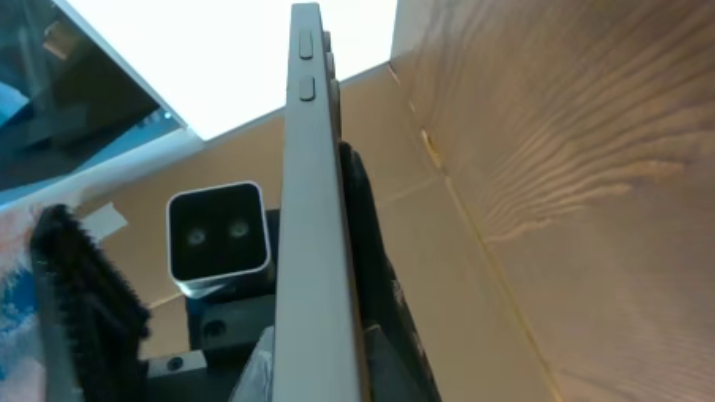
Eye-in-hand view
- Range to pixel (695, 143)?
[A] 12 inches
[B] 25 inches
[C] 6 inches
- [A] 12 inches
- nearer the camera? pixel (511, 385) or pixel (546, 303)
[A] pixel (546, 303)
[B] pixel (511, 385)
- [A] pixel (546, 303)
- What's the camera depth reading for pixel (372, 136)?
[A] 34 inches
[B] 18 inches
- [A] 34 inches
